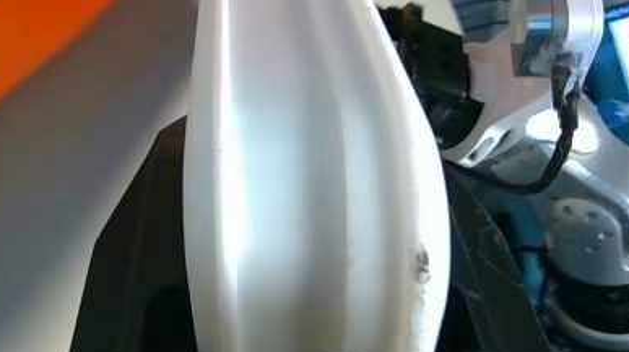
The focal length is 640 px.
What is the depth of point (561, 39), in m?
0.260
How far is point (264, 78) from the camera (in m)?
0.094
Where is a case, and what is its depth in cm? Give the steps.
Location: (294, 86)
Edges: (189, 108), (420, 103)
Size in pixels = √((420 - 189)² + (108 - 103)²) = 231 px
Physical size ≈ 3.1 cm
Distance = focal length × physical size / size in pixels = 640 × 3.1 / 231 = 8.6 cm
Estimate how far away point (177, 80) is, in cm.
24.8
